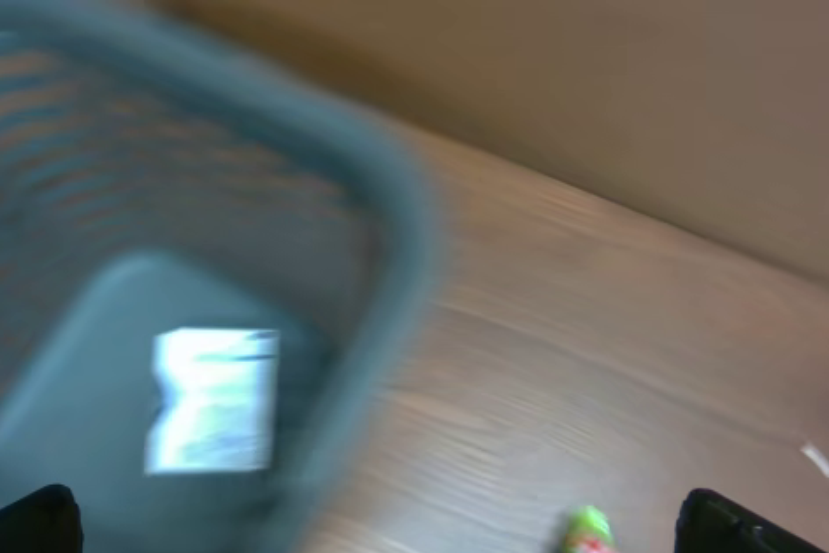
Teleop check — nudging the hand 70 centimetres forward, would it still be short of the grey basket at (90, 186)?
No.
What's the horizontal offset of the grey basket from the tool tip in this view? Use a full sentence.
The side-to-side move that centers the gripper on the grey basket is 19.9 centimetres to the left.
